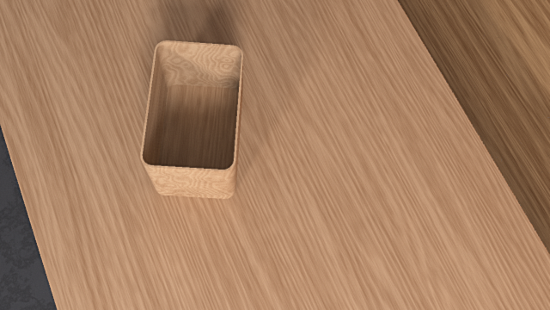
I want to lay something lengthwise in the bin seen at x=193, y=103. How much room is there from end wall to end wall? 13.9 centimeters
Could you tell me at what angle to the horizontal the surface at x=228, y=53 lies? 90°
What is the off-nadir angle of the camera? 20°
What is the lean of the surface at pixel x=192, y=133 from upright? 90°
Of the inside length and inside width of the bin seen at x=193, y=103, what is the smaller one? 9.0 centimeters
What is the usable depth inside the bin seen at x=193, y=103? 9.8 centimeters
